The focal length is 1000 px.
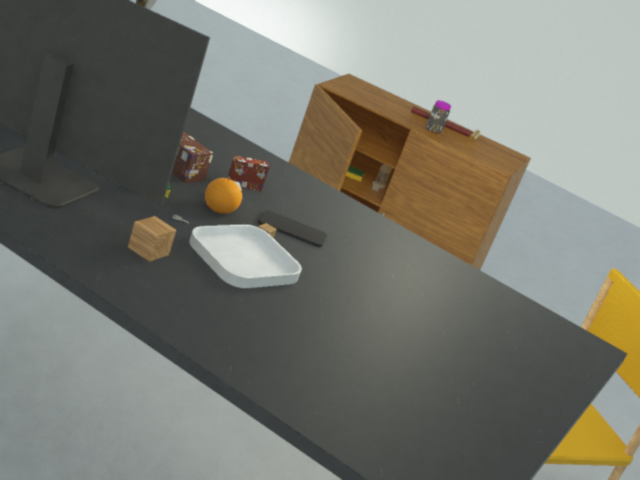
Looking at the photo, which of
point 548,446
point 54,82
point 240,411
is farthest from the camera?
point 240,411

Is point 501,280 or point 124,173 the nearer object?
point 124,173

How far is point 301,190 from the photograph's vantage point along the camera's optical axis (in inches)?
100.53

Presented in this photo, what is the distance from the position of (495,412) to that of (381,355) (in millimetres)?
245

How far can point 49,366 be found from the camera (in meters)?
3.140

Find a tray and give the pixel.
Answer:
[245, 256]

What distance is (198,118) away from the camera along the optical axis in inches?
108.79

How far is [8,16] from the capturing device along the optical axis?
2.044m

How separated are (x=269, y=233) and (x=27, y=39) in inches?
25.74

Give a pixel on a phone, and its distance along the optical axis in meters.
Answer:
[293,228], 2.320 meters

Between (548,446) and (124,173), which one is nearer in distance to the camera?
(548,446)

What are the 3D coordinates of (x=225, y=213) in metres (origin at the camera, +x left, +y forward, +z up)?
(0.216, 2.271, 0.060)

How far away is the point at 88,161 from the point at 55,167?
159mm

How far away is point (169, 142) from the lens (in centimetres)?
198.4

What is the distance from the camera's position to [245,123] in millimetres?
5602

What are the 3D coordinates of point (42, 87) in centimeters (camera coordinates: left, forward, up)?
(56.6, 203.1, 31.1)

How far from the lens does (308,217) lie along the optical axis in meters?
2.422

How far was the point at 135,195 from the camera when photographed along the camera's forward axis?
2.225 m

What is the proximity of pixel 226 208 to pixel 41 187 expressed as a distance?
40.8cm
